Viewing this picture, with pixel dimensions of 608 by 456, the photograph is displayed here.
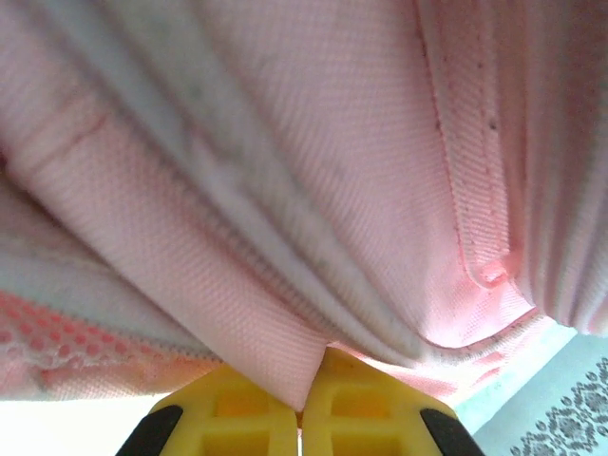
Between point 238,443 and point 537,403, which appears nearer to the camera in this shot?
point 238,443

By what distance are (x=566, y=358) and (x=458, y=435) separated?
763mm

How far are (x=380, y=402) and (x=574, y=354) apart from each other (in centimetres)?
76.3

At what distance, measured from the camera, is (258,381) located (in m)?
0.070

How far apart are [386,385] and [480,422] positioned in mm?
637

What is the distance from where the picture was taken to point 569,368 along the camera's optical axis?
0.637 meters

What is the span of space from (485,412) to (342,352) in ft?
1.993

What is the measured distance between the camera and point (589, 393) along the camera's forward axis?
60.8cm

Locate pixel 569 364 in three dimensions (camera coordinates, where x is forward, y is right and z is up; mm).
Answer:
(639, 470, -230)

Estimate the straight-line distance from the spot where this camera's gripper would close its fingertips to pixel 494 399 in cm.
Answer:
58.5

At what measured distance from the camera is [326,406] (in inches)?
2.59

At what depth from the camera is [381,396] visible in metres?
0.069

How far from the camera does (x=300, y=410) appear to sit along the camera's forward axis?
0.063m

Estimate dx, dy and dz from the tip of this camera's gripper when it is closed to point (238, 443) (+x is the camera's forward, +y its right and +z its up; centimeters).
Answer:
(-3.5, -1.0, 0.1)

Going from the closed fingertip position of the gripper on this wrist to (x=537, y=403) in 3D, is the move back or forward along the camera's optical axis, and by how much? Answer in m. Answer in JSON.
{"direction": "forward", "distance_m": 0.539}

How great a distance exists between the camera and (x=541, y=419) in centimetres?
61.9

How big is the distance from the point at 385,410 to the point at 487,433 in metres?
0.733

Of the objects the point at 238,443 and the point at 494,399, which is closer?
the point at 238,443

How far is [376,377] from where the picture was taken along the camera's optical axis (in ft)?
0.242

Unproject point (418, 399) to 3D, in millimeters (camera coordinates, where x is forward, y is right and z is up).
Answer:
(66, 21, -30)

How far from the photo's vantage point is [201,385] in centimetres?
7.0

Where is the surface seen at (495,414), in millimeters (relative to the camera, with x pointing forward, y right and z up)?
(647, 346, -321)
